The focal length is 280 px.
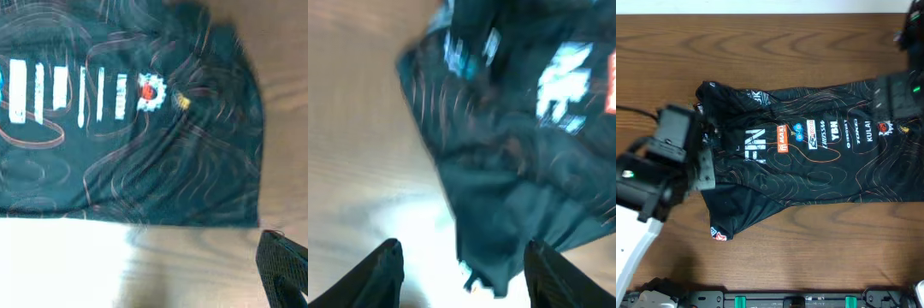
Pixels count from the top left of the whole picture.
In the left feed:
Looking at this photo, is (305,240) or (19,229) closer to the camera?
(19,229)

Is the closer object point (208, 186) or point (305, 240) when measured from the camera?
point (208, 186)

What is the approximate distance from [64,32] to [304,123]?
363mm

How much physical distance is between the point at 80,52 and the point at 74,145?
0.412 ft

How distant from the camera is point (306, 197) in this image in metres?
0.450

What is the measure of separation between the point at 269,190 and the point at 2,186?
38.9 centimetres

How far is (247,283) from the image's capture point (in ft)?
1.480

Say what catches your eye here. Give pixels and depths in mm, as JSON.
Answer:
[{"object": "jersey", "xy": [102, 154], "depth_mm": 388}]

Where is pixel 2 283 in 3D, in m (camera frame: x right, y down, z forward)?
(-0.223, 0.193, 0.385)

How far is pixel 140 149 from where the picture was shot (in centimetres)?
39.6

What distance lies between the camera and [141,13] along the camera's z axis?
1.206 feet

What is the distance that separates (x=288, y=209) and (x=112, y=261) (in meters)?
0.276

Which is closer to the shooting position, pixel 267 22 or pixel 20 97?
pixel 20 97

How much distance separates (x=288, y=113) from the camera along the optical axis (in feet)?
1.404

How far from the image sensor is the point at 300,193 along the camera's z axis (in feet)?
1.466

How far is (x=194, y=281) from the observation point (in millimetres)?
436

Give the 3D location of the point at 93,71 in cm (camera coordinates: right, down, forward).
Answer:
(-8.2, -11.2, 36.9)

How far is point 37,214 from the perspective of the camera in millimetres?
382
